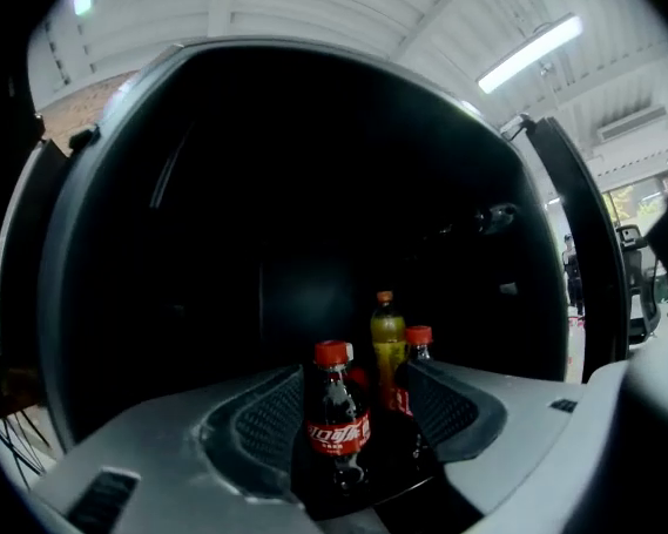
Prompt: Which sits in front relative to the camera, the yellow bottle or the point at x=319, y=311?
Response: the yellow bottle

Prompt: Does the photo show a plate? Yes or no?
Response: no

